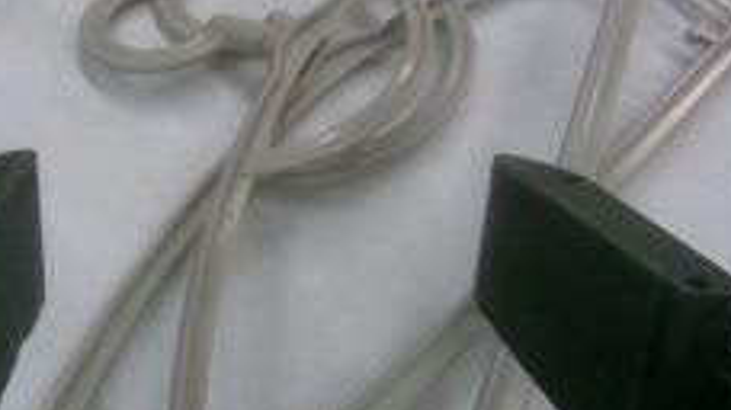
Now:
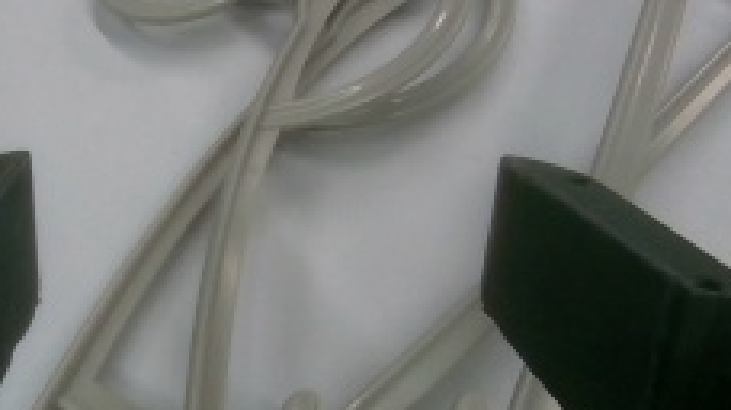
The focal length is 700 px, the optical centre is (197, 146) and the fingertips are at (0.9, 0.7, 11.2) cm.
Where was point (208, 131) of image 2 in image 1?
[187, 177]
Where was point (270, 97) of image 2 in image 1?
[247, 145]
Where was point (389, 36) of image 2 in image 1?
[358, 86]
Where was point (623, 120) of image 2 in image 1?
[571, 167]
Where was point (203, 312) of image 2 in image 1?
[184, 346]
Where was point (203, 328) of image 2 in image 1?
[184, 361]
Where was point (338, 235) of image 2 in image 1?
[310, 275]
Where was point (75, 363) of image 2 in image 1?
[61, 399]
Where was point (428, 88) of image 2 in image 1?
[394, 136]
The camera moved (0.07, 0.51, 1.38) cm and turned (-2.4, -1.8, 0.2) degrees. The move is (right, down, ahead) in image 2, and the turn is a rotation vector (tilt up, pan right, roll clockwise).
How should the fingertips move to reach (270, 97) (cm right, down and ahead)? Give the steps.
Match in image 1: (247, 145)
Lens distortion: small
With the camera's turn undone = (247, 145) rotated by (2.4, 1.8, -0.2) degrees = (269, 115)
Parallax in y = 115 - 97 = 18 px
Pixels from centre = 115 - 146 = -31 px
Depth = (focal length * move down - pixels from centre * move ahead) / parallax = (700 * 0.51 - (-31) * 1.38) / 18 = (357 - (-42.78)) / 18 = 399.78 / 18 = 22.2 cm
Right of the camera = (x - centre x) * depth / focal length = (270 - 197) * 22.2 / 700 = 2.3 cm
Down from the camera = (y - centre y) * depth / focal length = (97 - 146) * 22.2 / 700 = -1.6 cm
From the fingertips = (right, down, depth) - fingertips = (2.3, -1.6, 22.2) - (0.9, 0.7, 11.2) = (1.4, -2.3, 11.0) cm
Between the fingers? no
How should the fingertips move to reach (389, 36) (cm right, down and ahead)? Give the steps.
Match in image 1: (358, 86)
Lens distortion: small
With the camera's turn undone = (358, 86) rotated by (2.4, 1.8, -0.2) degrees = (382, 55)
Parallax in y = 55 - 36 = 19 px
Pixels from centre = 55 - 146 = -91 px
Depth = (focal length * move down - pixels from centre * move ahead) / parallax = (700 * 0.51 - (-91) * 1.38) / 19 = (357 - (-125.58)) / 19 = 482.58 / 19 = 25.4 cm
Right of the camera = (x - centre x) * depth / focal length = (389 - 197) * 25.4 / 700 = 7.0 cm
Down from the camera = (y - centre y) * depth / focal length = (36 - 146) * 25.4 / 700 = -4.0 cm
From the fingertips = (right, down, depth) - fingertips = (7.0, -4.0, 25.4) - (0.9, 0.7, 11.2) = (6.1, -4.7, 14.2) cm
Between the fingers? no
